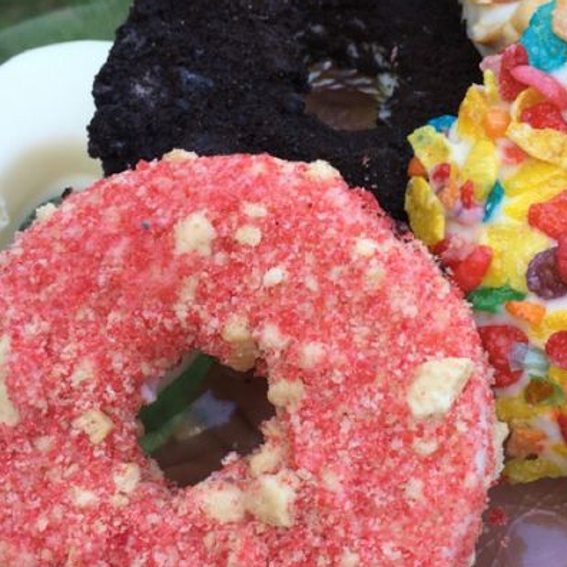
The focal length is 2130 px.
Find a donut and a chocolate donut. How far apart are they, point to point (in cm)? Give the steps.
Donut: pixel (259, 514), depth ~ 33.0 cm
Chocolate donut: pixel (272, 56), depth ~ 37.1 cm
Gap in the image plane ~ 7.4 cm
Depth gap = 37.1 - 33.0 = 4.1 cm
Total distance = sqrt(gap in the image plane**2 + depth gap**2) = sqrt(7.4**2 + 4.1**2) = 8.5 cm
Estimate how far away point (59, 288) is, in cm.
34.1
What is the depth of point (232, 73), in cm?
37.0
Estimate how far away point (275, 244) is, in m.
0.337
